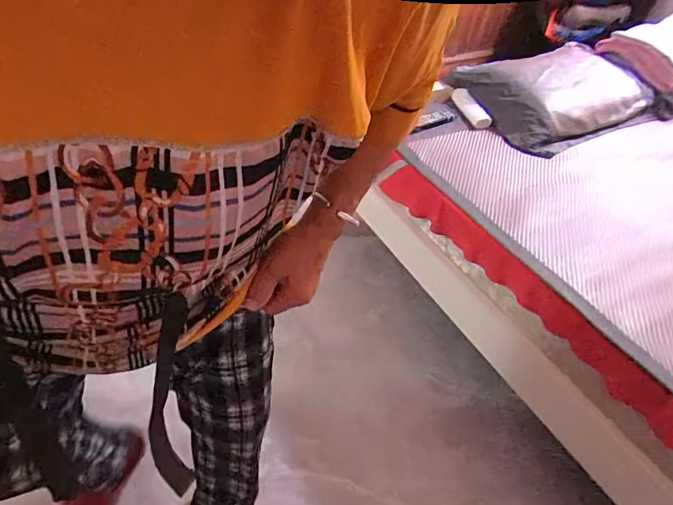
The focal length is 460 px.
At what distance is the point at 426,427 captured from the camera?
1.288m

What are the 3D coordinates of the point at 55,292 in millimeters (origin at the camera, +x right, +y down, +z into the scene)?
(-160, 23, 262)

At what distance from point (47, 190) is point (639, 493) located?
3.549 feet

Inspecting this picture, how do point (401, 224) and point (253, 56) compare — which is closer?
point (253, 56)

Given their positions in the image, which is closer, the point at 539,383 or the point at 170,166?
the point at 170,166

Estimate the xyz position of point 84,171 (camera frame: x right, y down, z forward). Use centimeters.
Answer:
(-11.3, -3.6, 20.8)

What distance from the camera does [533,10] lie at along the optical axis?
1905 millimetres

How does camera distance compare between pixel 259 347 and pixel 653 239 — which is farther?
pixel 653 239

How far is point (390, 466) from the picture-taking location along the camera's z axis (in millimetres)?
1253

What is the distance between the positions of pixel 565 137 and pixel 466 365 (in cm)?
68.0

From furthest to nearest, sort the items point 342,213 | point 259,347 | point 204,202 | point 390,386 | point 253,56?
1. point 390,386
2. point 259,347
3. point 342,213
4. point 204,202
5. point 253,56

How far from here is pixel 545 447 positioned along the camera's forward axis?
1084 mm

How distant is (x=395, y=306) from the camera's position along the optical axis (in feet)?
4.719

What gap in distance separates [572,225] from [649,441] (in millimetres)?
641

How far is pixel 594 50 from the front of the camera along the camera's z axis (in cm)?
135.0

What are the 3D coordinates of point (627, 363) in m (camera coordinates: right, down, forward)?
(0.517, 0.197, 0.811)

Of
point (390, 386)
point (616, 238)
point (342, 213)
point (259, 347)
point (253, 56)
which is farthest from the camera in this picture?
point (390, 386)

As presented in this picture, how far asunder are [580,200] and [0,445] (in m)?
1.396

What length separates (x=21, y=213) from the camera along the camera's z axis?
8.02 inches

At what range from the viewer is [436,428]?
1.281 metres

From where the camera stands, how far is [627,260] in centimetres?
106.8

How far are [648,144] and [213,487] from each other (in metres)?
1.462

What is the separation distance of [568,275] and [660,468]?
46.3 cm
